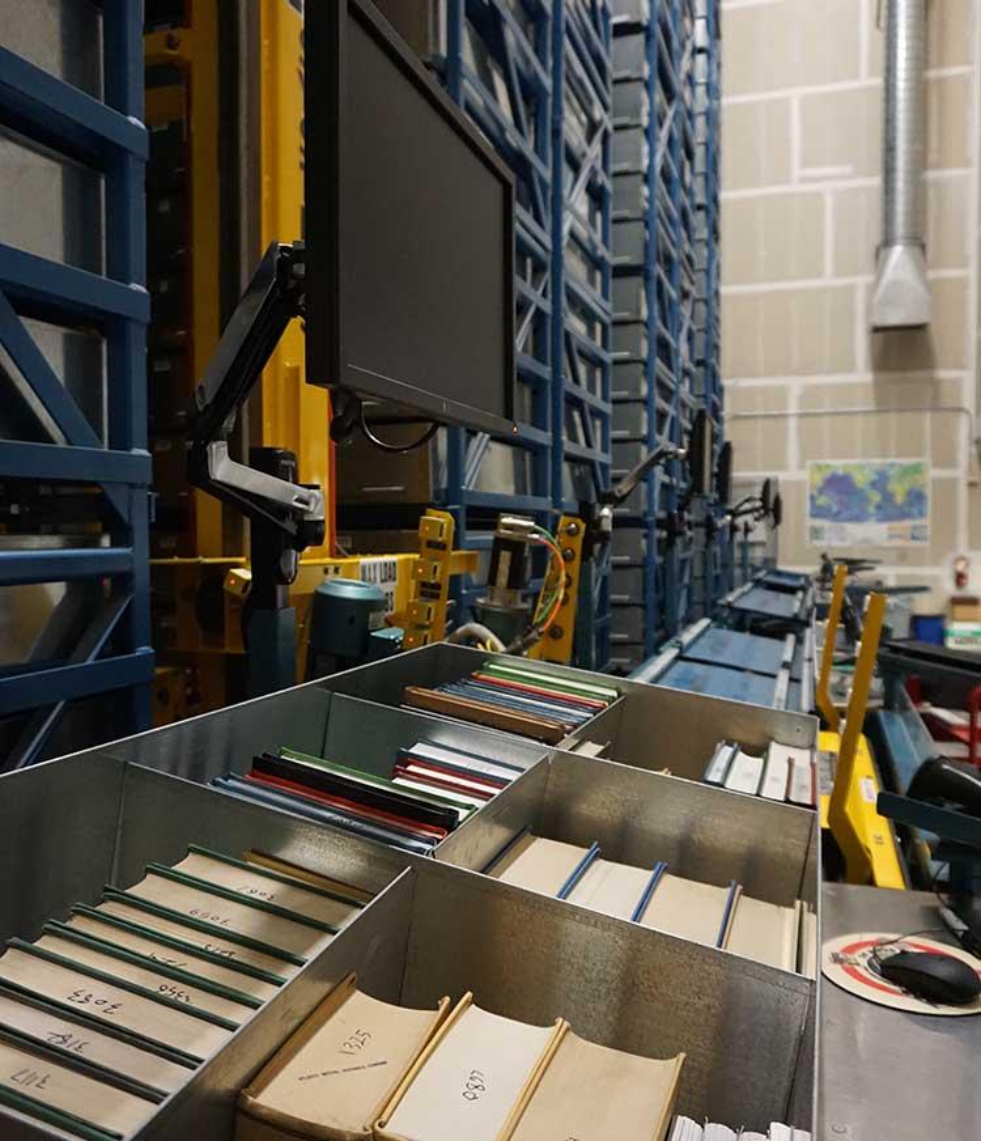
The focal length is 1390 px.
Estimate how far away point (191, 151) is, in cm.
202.2
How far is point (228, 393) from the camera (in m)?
1.342
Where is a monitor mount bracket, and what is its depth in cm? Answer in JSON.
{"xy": [266, 470], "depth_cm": 145.7}
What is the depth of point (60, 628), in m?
1.523
